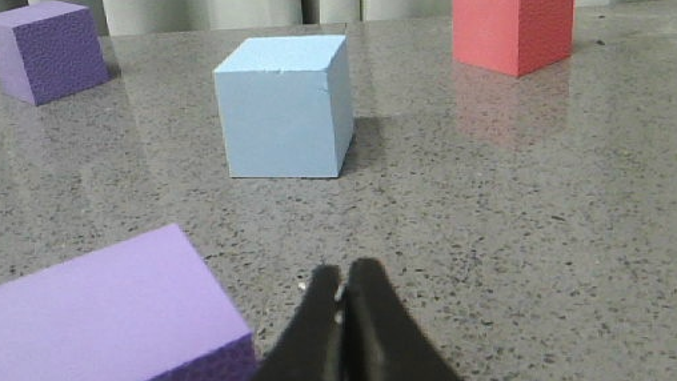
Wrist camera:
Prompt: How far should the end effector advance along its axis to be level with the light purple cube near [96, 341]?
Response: 1.2 inches.

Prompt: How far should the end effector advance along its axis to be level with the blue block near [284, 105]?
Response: 8.6 inches.

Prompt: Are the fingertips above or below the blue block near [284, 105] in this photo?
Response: Below.

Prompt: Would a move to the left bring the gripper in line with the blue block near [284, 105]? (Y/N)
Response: Y.

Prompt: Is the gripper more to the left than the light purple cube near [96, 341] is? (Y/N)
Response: N.

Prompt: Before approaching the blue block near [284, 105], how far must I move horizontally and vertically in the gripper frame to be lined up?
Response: Left 1.4 inches, down 1.3 inches.

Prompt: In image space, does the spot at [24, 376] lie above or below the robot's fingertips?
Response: Below.

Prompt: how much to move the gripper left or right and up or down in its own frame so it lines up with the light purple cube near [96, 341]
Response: Left 2.4 inches, down 1.2 inches.

